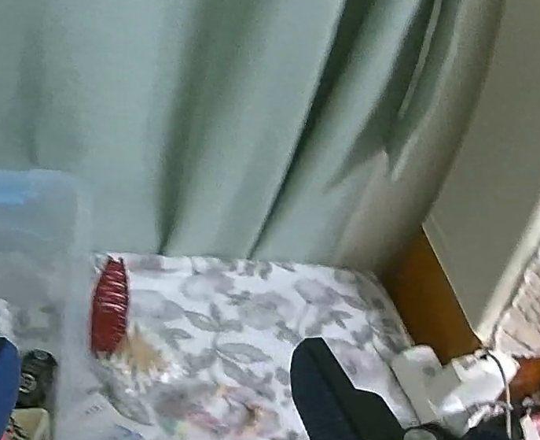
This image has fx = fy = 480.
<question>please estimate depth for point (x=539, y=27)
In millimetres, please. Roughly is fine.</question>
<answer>425 mm</answer>
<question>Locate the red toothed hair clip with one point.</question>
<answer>(x=107, y=314)</answer>
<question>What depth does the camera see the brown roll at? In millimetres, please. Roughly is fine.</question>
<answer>There isn't a brown roll in this view.</answer>
